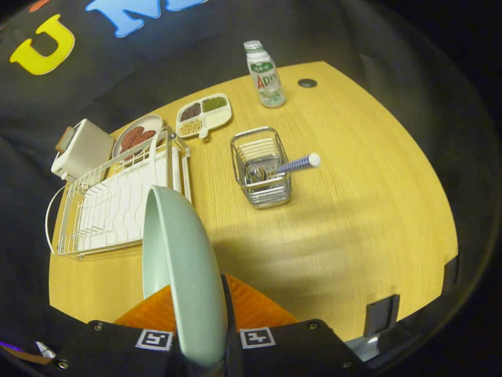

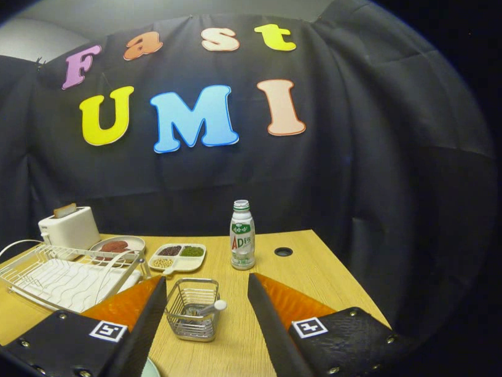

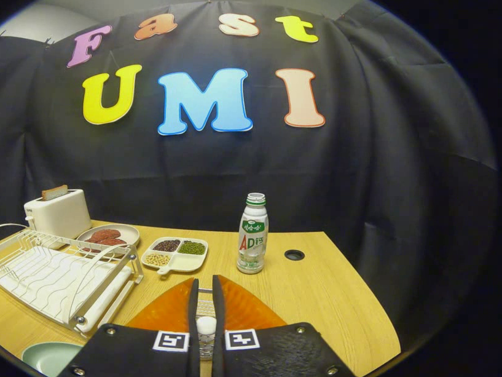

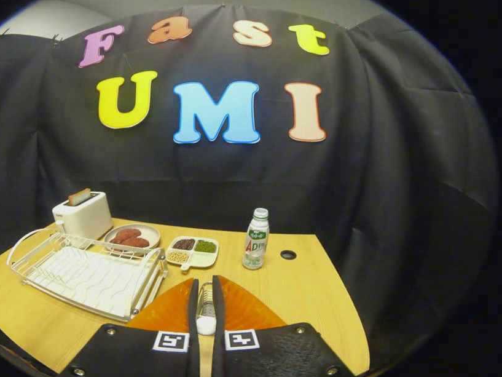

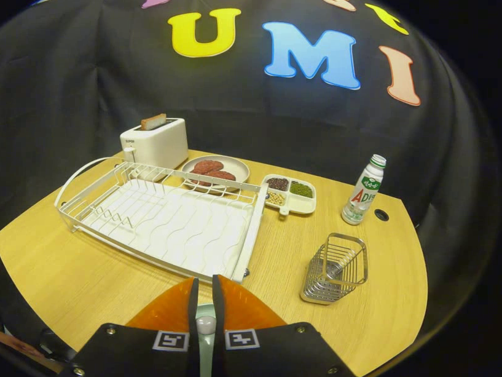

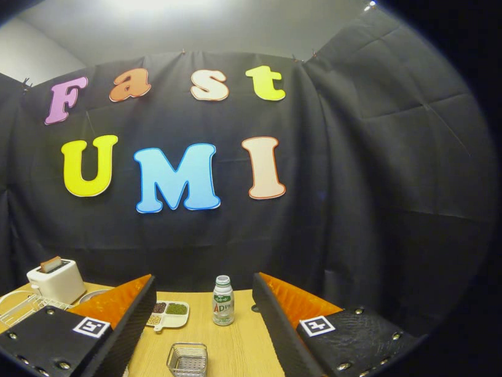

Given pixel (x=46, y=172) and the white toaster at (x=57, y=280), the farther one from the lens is pixel (x=46, y=172).
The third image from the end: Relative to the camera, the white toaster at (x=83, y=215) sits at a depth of forty-six centimetres.
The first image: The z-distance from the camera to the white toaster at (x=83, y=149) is forty-two centimetres.
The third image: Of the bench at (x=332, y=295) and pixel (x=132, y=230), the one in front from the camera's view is the bench at (x=332, y=295).
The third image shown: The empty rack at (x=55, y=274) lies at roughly twenty-four centimetres from the camera.
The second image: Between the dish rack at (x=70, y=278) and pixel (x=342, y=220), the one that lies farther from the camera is pixel (x=342, y=220).
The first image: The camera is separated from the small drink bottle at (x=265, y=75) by thirty-six centimetres.
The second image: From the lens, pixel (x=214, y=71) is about seventy-two centimetres away.
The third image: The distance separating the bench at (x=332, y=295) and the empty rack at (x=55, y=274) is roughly sixty centimetres.
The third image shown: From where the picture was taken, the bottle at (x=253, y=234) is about thirty-eight centimetres away.
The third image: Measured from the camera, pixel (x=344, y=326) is twenty-three centimetres away.
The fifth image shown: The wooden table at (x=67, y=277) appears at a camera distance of twenty-one centimetres.
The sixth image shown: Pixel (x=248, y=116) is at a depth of eighty-five centimetres.
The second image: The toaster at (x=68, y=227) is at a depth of forty-two centimetres.
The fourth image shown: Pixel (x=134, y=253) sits forty-eight centimetres from the camera.
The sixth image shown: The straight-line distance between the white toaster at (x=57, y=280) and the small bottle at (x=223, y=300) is fifty-four centimetres.
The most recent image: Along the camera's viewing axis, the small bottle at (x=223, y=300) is forty-three centimetres out.
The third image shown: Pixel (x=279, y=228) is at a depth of seventy-six centimetres.
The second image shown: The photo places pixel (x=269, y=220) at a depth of eighty-two centimetres.
